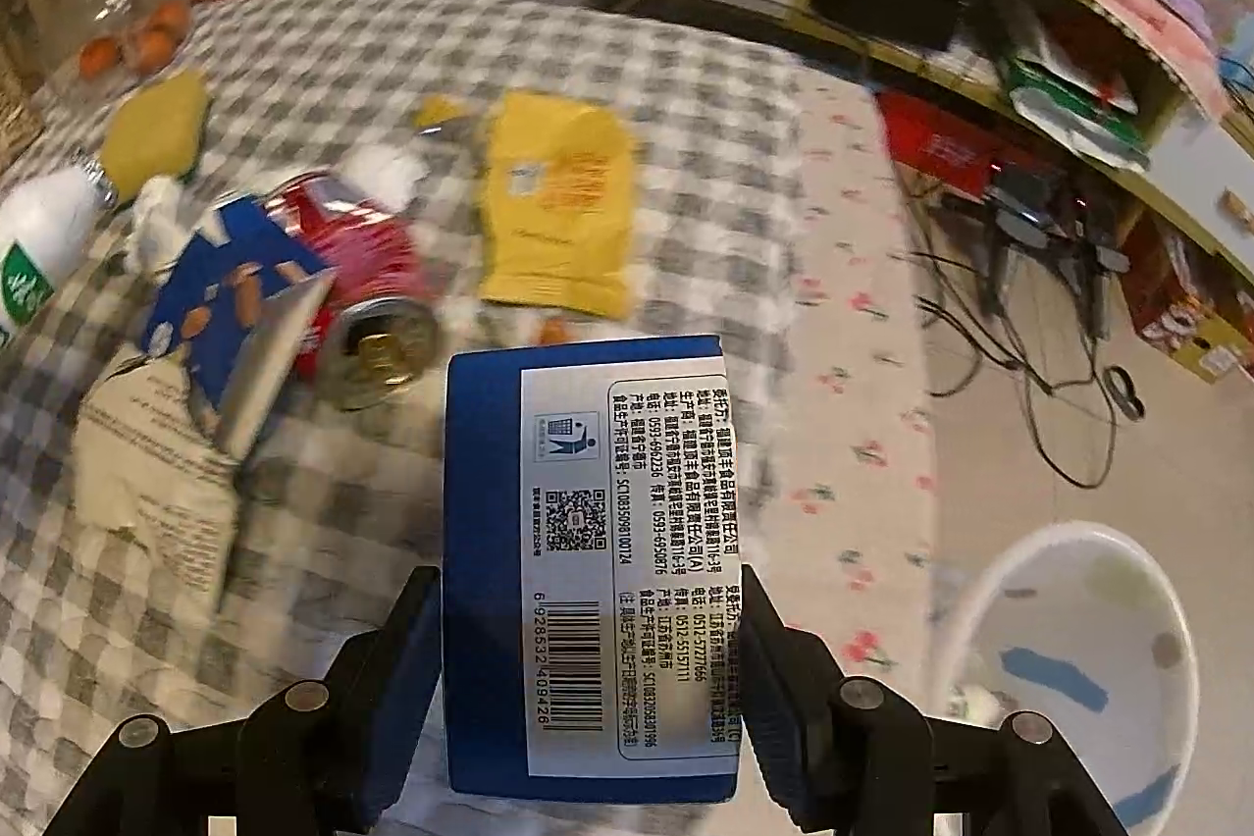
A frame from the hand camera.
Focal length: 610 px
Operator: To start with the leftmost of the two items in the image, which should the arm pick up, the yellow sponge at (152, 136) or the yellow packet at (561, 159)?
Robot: the yellow sponge
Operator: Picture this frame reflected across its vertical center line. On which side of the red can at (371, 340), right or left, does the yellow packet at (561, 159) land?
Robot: left
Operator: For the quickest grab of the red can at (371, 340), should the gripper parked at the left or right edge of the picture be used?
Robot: left
